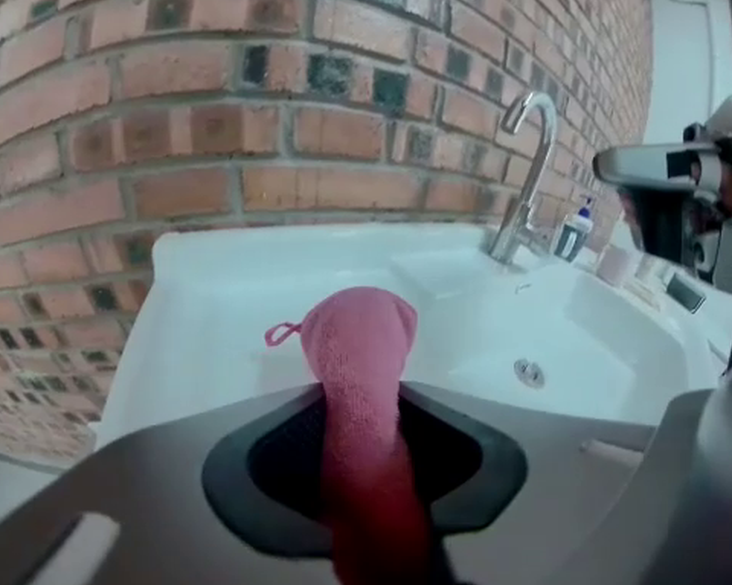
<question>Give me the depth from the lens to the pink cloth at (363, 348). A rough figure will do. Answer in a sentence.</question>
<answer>The depth of the pink cloth at (363, 348) is 10 centimeters.</answer>
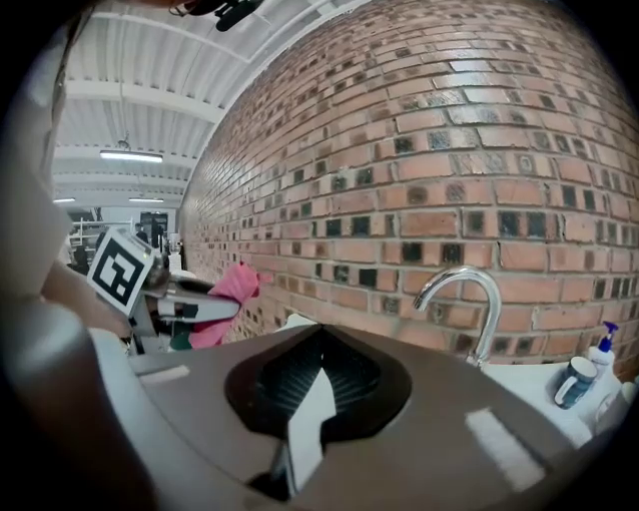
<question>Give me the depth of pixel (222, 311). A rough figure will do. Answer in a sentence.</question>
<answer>The depth of pixel (222, 311) is 17 centimeters.</answer>
